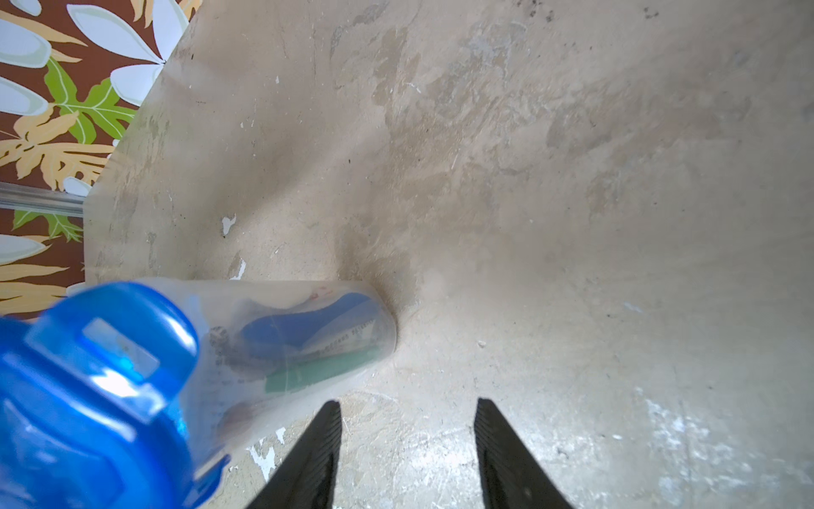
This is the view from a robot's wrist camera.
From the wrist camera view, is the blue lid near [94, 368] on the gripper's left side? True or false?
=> True.
